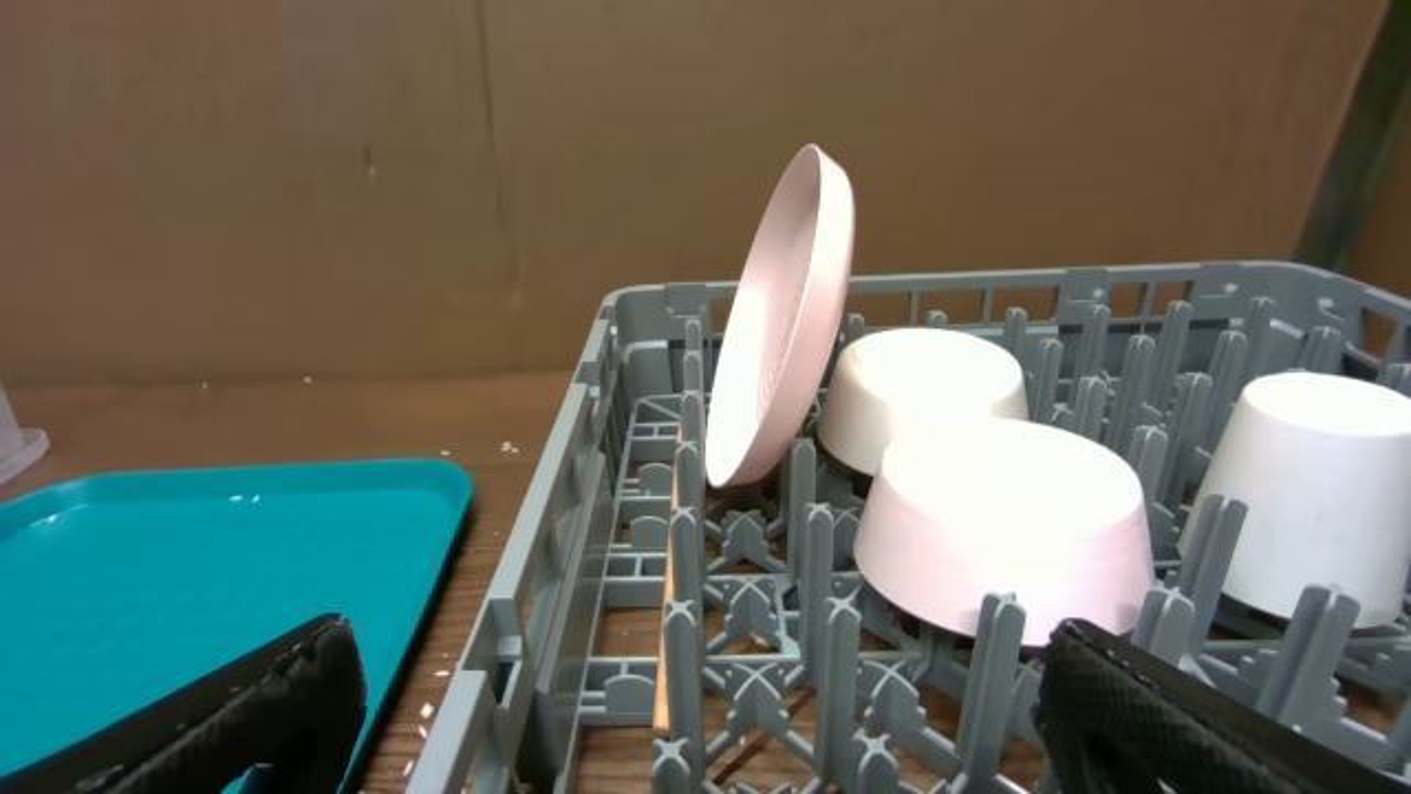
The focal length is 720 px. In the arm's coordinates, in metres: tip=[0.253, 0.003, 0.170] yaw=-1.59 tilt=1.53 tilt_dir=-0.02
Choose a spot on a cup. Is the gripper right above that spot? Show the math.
Cup: pixel (1306, 490)
Spot straight below the gripper: below the picture
Offset right in the picture: about 0.227 m
Offset up in the picture: about 0.158 m
Picture right, in the arm's axes = (cos(yaw), sin(yaw)) = (cos(-1.59), sin(-1.59)) = (-0.019, -1.000)
Picture up, in the arm's axes = (-sin(yaw), cos(yaw)) = (1.000, -0.019)
Move = offset right * picture right + offset up * picture up = 0.227 * (-0.019, -1.000) + 0.158 * (1.000, -0.019) = (0.154, -0.230) m
Target = tip + move = (0.253, 0.003) + (0.154, -0.230) = (0.407, -0.227) m
Distance to move = sqrt(0.154^2 + (-0.230)^2) = 0.277 m
Lined up (within 0.02 m)? 0.277 >= 0.02, so no
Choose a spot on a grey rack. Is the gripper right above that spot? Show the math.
Grey rack: pixel (552, 596)
Spot straight below the gripper: below the picture
Offset right in the picture: about -0.061 m
Offset up in the picture: about 0.135 m
Picture right, in the arm's axes = (cos(yaw), sin(yaw)) = (cos(-1.59), sin(-1.59)) = (-0.019, -1.000)
Picture up, in the arm's axes = (-sin(yaw), cos(yaw)) = (1.000, -0.019)
Move = offset right * picture right + offset up * picture up = -0.061 * (-0.019, -1.000) + 0.135 * (1.000, -0.019) = (0.136, 0.058) m
Target = tip + move = (0.253, 0.003) + (0.136, 0.058) = (0.389, 0.061) m
Distance to move = sqrt(0.136^2 + 0.058^2) = 0.148 m
Lined up (within 0.02 m)? 0.148 >= 0.02, so no
